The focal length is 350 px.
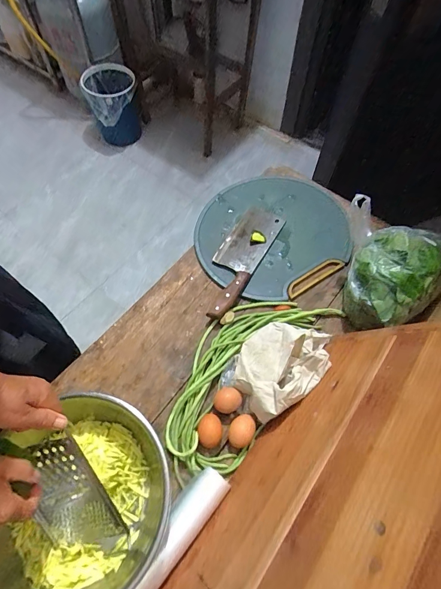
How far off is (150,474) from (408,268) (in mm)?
548

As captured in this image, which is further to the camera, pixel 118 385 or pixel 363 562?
pixel 118 385

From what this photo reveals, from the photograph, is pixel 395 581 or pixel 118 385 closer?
pixel 395 581

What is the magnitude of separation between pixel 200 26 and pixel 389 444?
1606mm

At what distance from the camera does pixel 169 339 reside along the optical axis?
675 mm

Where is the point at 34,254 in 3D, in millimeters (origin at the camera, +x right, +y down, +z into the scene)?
(-769, -165, 1445)

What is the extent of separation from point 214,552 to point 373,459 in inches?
9.75

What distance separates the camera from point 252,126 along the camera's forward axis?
1797 mm

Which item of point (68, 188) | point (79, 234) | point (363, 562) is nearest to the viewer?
point (363, 562)

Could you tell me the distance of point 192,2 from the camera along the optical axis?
1.36 m

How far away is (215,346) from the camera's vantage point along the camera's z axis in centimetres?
64.7

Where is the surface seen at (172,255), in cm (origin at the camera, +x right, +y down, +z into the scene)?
(-19.4, -15.8, 142.5)

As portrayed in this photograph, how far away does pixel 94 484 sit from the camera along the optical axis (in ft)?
1.53

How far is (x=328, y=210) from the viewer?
2.662ft

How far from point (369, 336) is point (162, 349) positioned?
0.36m

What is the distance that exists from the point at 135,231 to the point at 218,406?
43.84 inches

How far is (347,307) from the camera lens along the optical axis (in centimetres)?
69.2

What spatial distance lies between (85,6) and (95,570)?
1.88m

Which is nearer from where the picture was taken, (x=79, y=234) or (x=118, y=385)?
(x=118, y=385)

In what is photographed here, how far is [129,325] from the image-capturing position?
0.68 metres

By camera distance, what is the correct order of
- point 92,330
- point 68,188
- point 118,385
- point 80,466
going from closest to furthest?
1. point 80,466
2. point 118,385
3. point 92,330
4. point 68,188

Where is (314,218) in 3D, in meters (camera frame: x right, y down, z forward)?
(0.217, -0.175, 0.807)

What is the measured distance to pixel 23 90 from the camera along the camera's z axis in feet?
6.65
